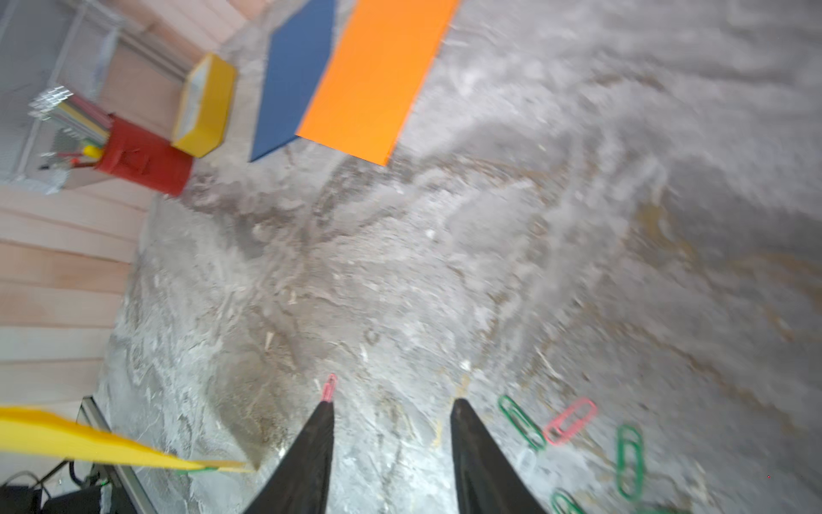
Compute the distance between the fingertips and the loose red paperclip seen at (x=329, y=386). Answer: roughly 15.9 centimetres
